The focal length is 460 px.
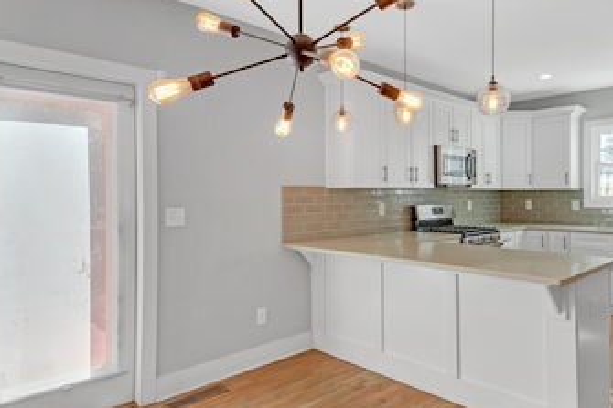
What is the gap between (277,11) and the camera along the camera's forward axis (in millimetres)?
3156

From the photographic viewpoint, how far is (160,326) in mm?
3081

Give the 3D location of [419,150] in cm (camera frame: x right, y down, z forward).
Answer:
(116, -54, 441)

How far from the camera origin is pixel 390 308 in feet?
10.5

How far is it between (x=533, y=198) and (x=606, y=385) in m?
3.62

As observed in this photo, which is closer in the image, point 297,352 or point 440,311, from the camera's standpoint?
point 440,311

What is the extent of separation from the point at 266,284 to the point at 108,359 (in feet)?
3.65

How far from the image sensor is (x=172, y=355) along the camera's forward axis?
10.3ft

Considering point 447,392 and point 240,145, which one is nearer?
point 447,392

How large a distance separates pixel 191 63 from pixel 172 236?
117cm

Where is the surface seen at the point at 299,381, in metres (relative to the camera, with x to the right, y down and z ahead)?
(-0.02, 1.22, 3.24)

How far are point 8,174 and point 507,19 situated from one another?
3255 mm

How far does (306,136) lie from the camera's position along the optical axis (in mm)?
3814

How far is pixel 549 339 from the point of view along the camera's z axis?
2302 millimetres

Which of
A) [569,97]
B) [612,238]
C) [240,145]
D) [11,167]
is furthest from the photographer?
[569,97]

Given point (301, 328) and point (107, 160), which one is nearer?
point (107, 160)

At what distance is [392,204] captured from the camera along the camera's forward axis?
460 cm

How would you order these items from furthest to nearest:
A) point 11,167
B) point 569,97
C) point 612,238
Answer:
point 569,97 > point 612,238 > point 11,167

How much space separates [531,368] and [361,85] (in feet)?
8.23

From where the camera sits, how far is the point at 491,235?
4434mm

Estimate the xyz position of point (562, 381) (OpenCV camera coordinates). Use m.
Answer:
(1.35, 0.92, 2.25)

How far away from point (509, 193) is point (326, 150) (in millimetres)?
3304

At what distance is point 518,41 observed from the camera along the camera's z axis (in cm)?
350
